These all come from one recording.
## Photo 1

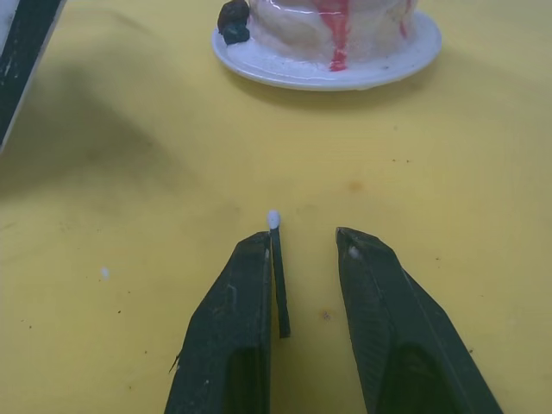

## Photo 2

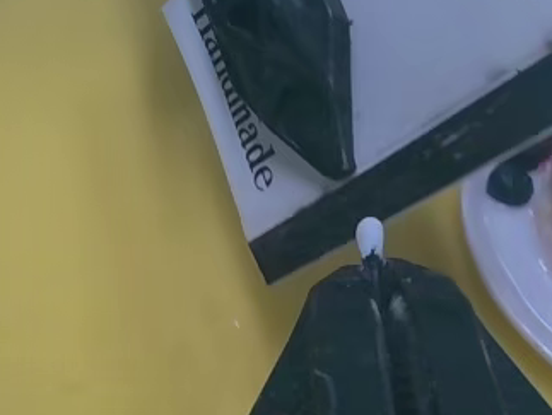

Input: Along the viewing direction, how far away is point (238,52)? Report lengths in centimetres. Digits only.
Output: 14.1
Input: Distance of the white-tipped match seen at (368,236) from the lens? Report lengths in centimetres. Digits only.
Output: 11.0
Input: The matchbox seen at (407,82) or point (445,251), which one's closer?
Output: matchbox seen at (407,82)
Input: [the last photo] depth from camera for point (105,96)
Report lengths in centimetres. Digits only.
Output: 21.9
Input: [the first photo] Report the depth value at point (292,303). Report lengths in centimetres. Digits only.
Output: 9.3
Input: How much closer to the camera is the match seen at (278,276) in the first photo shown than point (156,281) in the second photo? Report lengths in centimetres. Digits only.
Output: 8.1
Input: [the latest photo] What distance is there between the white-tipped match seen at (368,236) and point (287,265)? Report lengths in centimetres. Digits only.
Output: 3.4
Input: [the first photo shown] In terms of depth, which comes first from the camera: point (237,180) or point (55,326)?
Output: point (55,326)
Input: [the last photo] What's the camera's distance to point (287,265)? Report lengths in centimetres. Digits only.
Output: 14.1
